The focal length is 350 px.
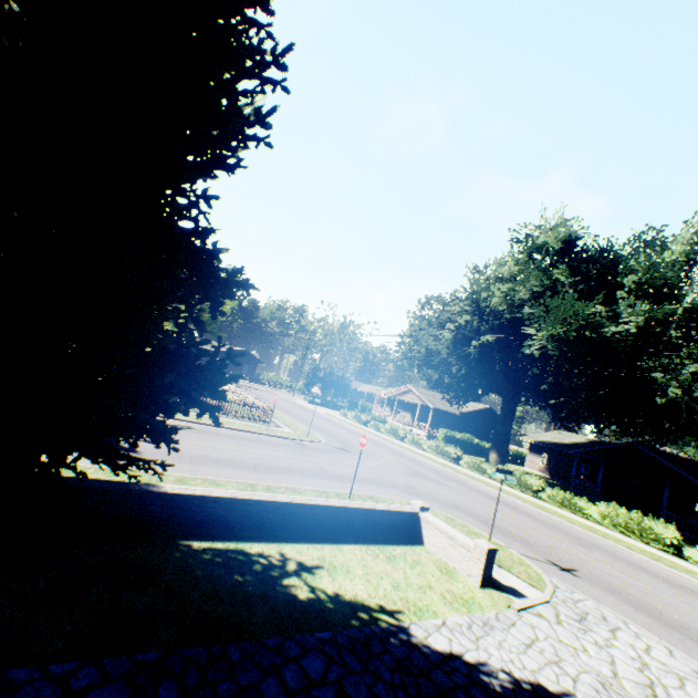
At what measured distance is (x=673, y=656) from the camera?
773 cm

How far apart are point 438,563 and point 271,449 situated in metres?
10.2

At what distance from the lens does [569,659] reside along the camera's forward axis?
21.8ft

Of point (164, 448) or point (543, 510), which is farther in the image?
point (543, 510)

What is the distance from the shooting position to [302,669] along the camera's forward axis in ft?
15.8

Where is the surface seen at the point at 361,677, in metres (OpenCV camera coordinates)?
(0.17, 4.61, 4.94)

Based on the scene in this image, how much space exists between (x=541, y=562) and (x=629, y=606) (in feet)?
7.60

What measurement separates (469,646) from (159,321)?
26.9ft

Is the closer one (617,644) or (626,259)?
(617,644)

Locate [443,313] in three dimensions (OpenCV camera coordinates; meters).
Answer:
(7.82, -2.90, 29.48)

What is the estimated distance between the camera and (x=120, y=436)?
18.9 ft

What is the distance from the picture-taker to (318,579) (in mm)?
7131

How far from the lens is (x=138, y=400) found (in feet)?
17.6

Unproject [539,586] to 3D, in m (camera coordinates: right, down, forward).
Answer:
(5.05, 6.34, 9.37)

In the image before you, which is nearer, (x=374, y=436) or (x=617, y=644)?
(x=617, y=644)

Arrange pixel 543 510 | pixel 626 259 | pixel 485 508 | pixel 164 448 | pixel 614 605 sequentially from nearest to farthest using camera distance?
1. pixel 614 605
2. pixel 164 448
3. pixel 485 508
4. pixel 543 510
5. pixel 626 259

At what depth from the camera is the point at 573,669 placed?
6.39 metres

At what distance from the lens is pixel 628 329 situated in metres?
23.7

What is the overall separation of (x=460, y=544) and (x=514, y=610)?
177 centimetres

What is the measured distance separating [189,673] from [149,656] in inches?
21.9

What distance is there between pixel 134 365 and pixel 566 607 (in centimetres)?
1121

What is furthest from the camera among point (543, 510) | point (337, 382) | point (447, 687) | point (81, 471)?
point (337, 382)

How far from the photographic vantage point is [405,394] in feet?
166
